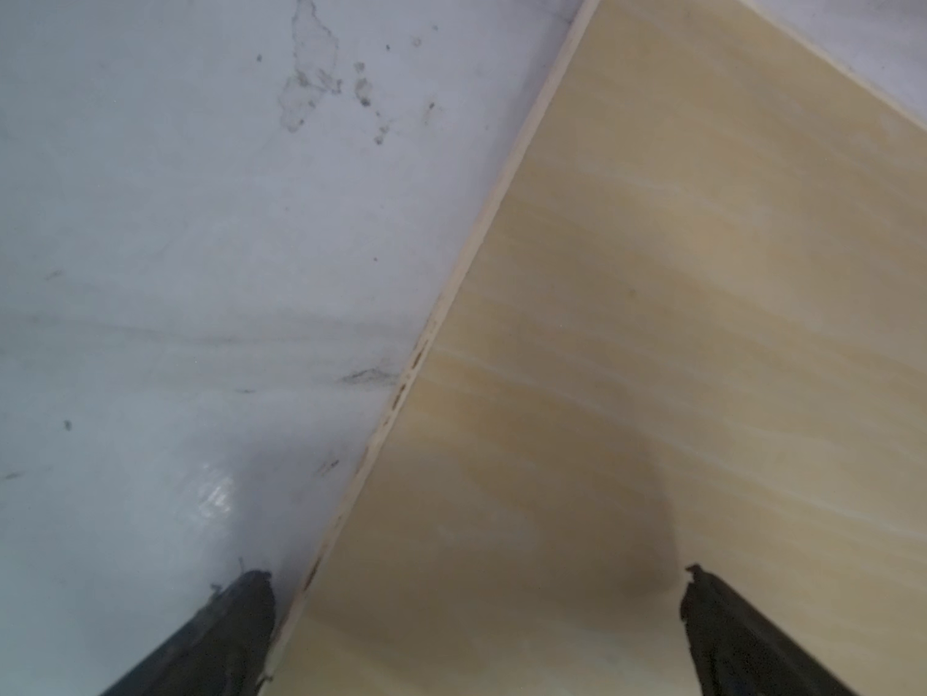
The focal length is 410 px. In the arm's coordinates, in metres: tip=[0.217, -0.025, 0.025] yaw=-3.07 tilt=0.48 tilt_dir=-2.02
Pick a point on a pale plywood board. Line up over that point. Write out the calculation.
Pale plywood board: at (752, 359)
Where the gripper would land: (479, 571)
Gap right in the image ≈ 0.078 m
Gap up in the image ≈ 0.050 m
Image right, in the arm's axes = (cos(yaw), sin(yaw)) = (cos(-3.07), sin(-3.07)) = (-0.997, -0.072)
Image up, in the arm's axes = (-sin(yaw), cos(yaw)) = (0.072, -0.997)
Move = gap right × image right + gap up × image up = 0.078 × (-0.997, -0.072) + 0.050 × (0.072, -0.997) = (-0.074, -0.055) m
New position = tip + move = (0.217, -0.025) + (-0.074, -0.055) = (0.143, -0.080) m
Length of the move = √((-0.074)² + (-0.055)²) = 0.092 m
Lined up to begin with (within 0.02 m)? 0.092 ≥ 0.02, so no
